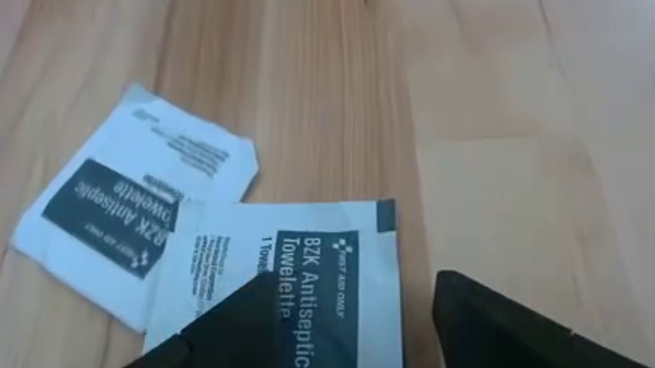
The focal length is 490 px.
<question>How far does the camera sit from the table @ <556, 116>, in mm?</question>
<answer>133</answer>
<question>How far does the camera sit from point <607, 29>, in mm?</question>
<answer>144</answer>
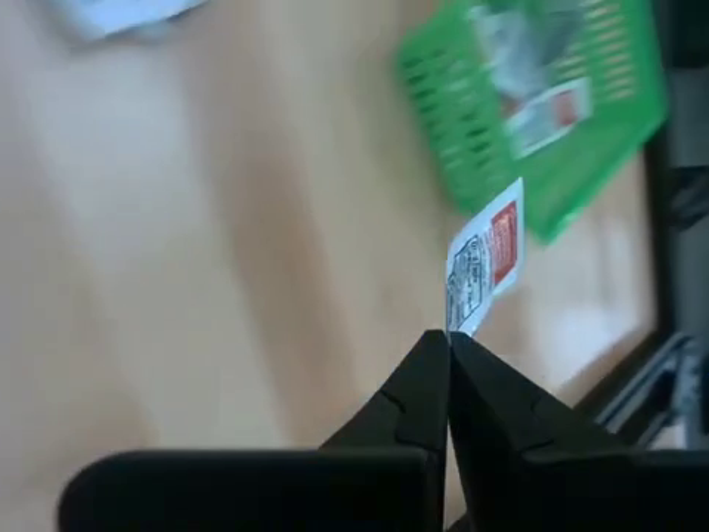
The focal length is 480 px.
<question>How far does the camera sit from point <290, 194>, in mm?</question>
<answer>200</answer>
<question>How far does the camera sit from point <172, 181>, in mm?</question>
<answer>175</answer>
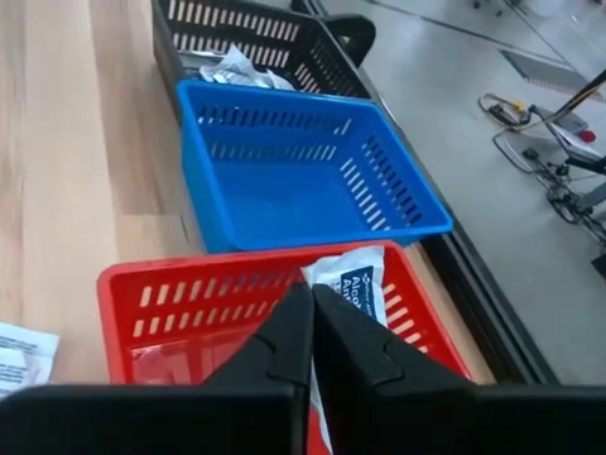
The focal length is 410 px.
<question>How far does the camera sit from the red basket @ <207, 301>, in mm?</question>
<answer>186</answer>
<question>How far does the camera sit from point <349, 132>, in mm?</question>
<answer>315</answer>
